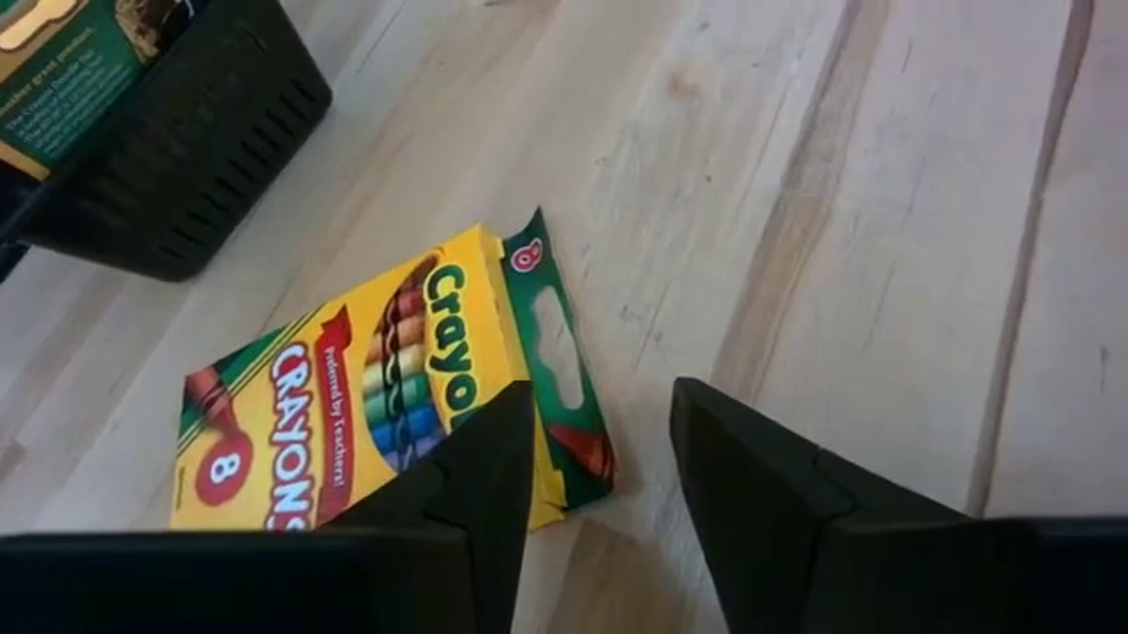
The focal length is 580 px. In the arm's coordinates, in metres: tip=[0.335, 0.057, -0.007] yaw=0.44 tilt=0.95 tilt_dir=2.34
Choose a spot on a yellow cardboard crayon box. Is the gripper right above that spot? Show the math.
Yellow cardboard crayon box: pixel (314, 412)
Spot straight below the gripper: (629, 425)
Gap right in the picture: about -0.073 m
Gap up in the picture: about 0.009 m
Picture right, in the arm's axes = (cos(yaw), sin(yaw)) = (cos(0.44), sin(0.44)) = (0.905, 0.426)
Picture up, in the arm's axes = (-sin(yaw), cos(yaw)) = (-0.426, 0.905)
Move = gap right * picture right + gap up * picture up = -0.073 * (0.905, 0.426) + 0.009 * (-0.426, 0.905) = (-0.070, -0.023) m
New position = tip + move = (0.335, 0.057) + (-0.070, -0.023) = (0.265, 0.034) m
Length of the move = sqrt((-0.070)^2 + (-0.023)^2) = 0.074 m
Lined up (within 0.02 m)? 0.074 >= 0.02, so no
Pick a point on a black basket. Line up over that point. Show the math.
Black basket: pixel (138, 208)
Spot straight below the gripper: (629, 425)
Gap right in the picture: about -0.138 m
Gap up in the picture: about 0.074 m
Picture right, in the arm's axes = (cos(yaw), sin(yaw)) = (cos(0.44), sin(0.44)) = (0.905, 0.426)
Picture up, in the arm's axes = (-sin(yaw), cos(yaw)) = (-0.426, 0.905)
Move = gap right * picture right + gap up * picture up = -0.138 * (0.905, 0.426) + 0.074 * (-0.426, 0.905) = (-0.156, 0.008) m
New position = tip + move = (0.335, 0.057) + (-0.156, 0.008) = (0.179, 0.065) m
Length of the move = sqrt((-0.156)^2 + 0.008^2) = 0.156 m
Lined up before the move (within 0.02 m)? 0.156 >= 0.02, so no
